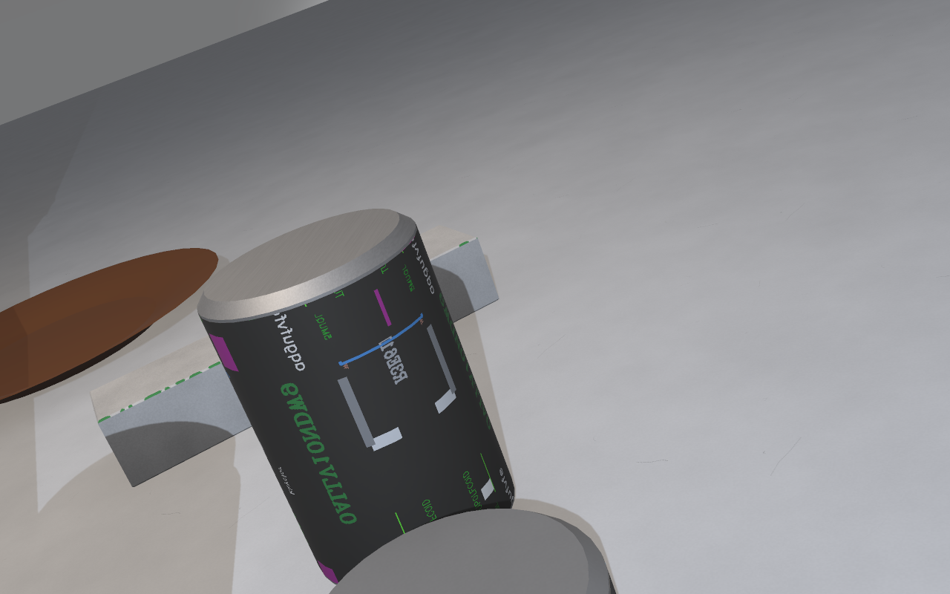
<question>depth of the can near <355, 383></question>
<answer>29.3 cm</answer>
<question>depth of the surface at <754, 4></question>
<answer>105.4 cm</answer>
<question>Who is nearer to the camera, the surface at <285, 485> or the surface at <932, 142>?</question>
<answer>the surface at <285, 485></answer>
